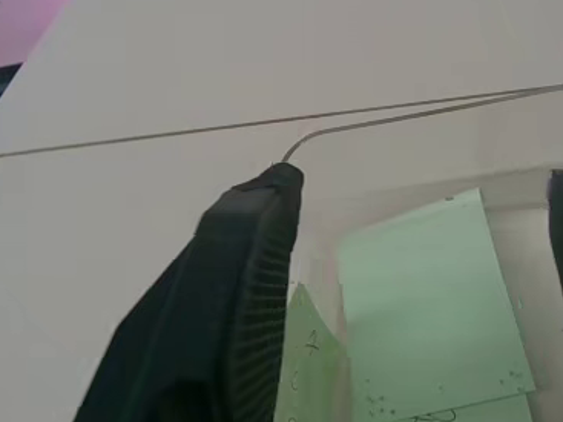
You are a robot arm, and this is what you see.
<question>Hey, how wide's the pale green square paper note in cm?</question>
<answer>5.2</answer>
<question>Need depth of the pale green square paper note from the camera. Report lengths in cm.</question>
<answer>19.3</answer>
